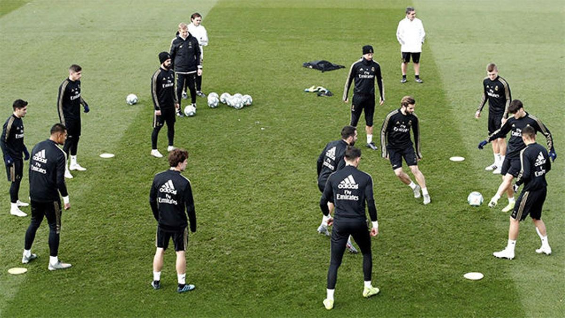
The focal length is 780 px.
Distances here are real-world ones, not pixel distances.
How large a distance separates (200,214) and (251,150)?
4013 mm

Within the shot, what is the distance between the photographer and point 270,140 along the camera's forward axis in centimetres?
1981

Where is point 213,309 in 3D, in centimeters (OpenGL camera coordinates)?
(-103, -227, -1183)

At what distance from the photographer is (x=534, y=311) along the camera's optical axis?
11656 millimetres

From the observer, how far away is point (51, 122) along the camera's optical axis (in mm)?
21219

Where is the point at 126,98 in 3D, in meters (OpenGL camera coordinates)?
(-4.67, 1.82, -23.48)

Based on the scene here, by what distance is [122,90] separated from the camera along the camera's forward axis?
24453 mm

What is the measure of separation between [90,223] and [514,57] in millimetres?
18928

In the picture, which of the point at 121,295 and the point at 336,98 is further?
the point at 336,98

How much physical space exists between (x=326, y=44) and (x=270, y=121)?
10051 millimetres

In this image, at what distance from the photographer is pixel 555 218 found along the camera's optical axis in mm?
14969

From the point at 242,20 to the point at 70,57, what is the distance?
8.76 meters

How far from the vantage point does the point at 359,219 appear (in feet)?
37.8

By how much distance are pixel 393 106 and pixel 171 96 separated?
7.24m

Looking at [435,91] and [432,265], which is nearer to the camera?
[432,265]

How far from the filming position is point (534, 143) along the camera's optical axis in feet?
42.8

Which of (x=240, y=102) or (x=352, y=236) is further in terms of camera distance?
(x=240, y=102)

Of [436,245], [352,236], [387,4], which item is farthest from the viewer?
[387,4]

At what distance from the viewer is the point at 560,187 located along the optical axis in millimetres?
16562

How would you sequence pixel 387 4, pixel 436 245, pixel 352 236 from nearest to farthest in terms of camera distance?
pixel 352 236 < pixel 436 245 < pixel 387 4

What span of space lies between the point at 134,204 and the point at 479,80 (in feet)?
45.4

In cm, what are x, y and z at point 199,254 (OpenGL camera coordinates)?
(-144, -166, -1370)

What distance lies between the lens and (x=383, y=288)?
40.7ft
